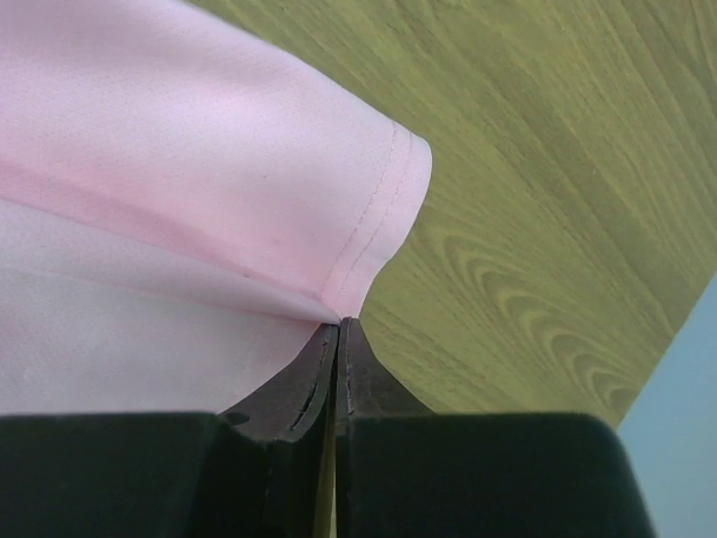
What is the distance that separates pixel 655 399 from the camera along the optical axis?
12.13 inches

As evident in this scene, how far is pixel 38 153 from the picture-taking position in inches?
4.67

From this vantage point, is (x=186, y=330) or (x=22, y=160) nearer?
(x=22, y=160)

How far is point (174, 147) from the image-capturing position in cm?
13.0

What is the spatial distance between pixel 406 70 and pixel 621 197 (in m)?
0.144

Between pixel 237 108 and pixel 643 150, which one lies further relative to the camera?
pixel 643 150

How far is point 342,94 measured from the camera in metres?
0.151

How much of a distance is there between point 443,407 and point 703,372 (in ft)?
0.704

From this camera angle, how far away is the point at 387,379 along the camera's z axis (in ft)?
0.312

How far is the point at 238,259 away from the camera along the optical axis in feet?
0.489

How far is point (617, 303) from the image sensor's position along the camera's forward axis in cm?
26.2

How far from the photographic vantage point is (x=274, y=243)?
15.3 centimetres

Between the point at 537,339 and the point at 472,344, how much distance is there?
4.4 centimetres

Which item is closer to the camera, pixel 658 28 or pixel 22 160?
pixel 22 160

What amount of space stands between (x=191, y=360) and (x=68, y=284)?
43 millimetres

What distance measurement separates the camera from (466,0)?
16.6cm

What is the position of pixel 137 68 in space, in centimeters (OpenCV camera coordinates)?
(-5.9, -5.3, 12.3)

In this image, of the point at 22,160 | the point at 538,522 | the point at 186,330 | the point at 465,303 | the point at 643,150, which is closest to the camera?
the point at 538,522

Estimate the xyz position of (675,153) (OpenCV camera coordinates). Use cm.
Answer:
(17.2, -6.3, 25.1)

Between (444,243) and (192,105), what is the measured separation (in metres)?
0.107

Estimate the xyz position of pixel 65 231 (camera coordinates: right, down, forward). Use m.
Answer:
(-0.080, -0.010, 0.126)

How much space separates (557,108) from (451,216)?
69 millimetres

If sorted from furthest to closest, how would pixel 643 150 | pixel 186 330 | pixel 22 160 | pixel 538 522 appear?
pixel 643 150, pixel 186 330, pixel 22 160, pixel 538 522
